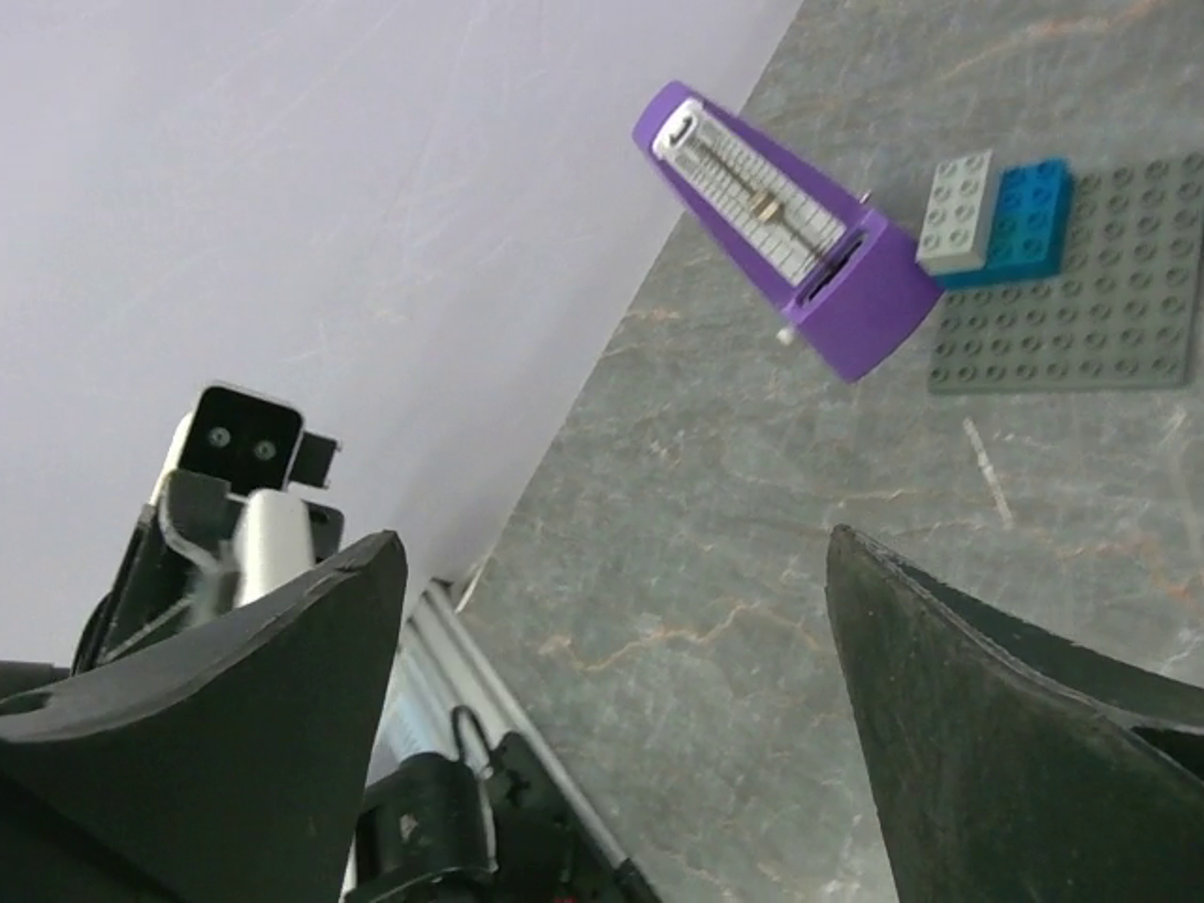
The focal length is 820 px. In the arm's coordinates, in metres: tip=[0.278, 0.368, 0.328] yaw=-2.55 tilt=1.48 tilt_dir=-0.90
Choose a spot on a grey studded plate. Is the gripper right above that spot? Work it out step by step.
Grey studded plate: at (1078, 281)
Spot straight below the gripper: (1136, 776)
Gap right in the image: about 0.052 m, ignoring height (the point only appears left of the landing spot because of the viewpoint)
Gap up in the image: about 0.239 m
Image right, in the arm's axes = (cos(yaw), sin(yaw)) = (cos(-2.55), sin(-2.55)) = (-0.830, -0.558)
Image up, in the arm's axes = (-sin(yaw), cos(yaw)) = (0.558, -0.830)
Move = gap right * image right + gap up * image up = 0.052 * (-0.830, -0.558) + 0.239 * (0.558, -0.830) = (0.090, -0.227) m
New position = tip + move = (0.278, 0.368) + (0.090, -0.227) = (0.368, 0.141) m
Distance to move = sqrt(0.090^2 + (-0.227)^2) = 0.244 m
Lined up (within 0.02 m)? 0.244 >= 0.02, so no
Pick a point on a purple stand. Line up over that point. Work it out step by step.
Purple stand: at (787, 236)
Spot straight below the gripper: (1136, 776)
Gap right in the image: about -0.062 m
Gap up in the image: about 0.285 m
Image right, in the arm's axes = (cos(yaw), sin(yaw)) = (cos(-2.55), sin(-2.55)) = (-0.830, -0.558)
Image up, in the arm's axes = (-sin(yaw), cos(yaw)) = (0.558, -0.830)
Move = gap right * image right + gap up * image up = -0.062 * (-0.830, -0.558) + 0.285 * (0.558, -0.830) = (0.210, -0.202) m
New position = tip + move = (0.278, 0.368) + (0.210, -0.202) = (0.488, 0.166) m
Distance to move = sqrt(0.210^2 + (-0.202)^2) = 0.291 m
Lined up to begin with (within 0.02 m)? 0.291 >= 0.02, so no
